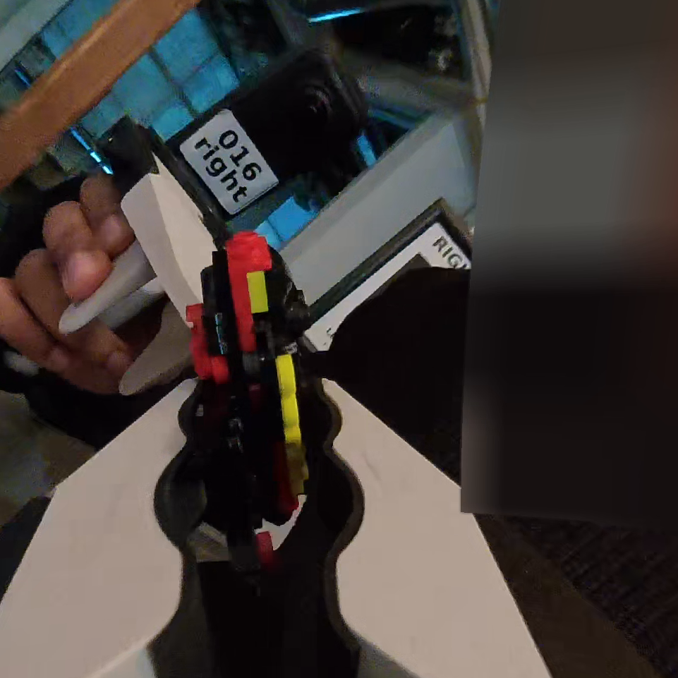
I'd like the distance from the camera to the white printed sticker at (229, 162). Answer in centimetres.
27.7 centimetres.
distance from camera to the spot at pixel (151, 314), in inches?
9.5 inches.
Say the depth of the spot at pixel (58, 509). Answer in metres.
0.082 metres from the camera.
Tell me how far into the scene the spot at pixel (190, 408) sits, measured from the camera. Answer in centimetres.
I'd estimate 11.4 centimetres.
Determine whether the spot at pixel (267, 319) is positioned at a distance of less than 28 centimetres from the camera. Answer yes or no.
yes
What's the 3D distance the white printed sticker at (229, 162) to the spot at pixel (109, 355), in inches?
I get 4.2 inches.
